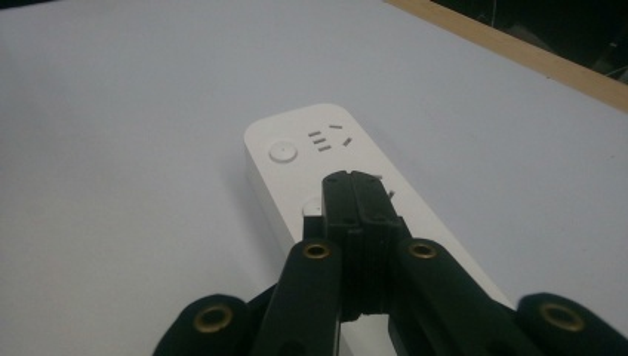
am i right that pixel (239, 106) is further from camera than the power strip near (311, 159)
yes

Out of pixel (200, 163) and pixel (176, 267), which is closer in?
pixel (176, 267)

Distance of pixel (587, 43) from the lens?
about 1460 millimeters

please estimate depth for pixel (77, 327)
about 143 millimeters

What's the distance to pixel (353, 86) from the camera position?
about 272 millimeters

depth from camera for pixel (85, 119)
about 230 millimeters

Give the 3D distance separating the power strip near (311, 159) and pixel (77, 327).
about 133 millimeters

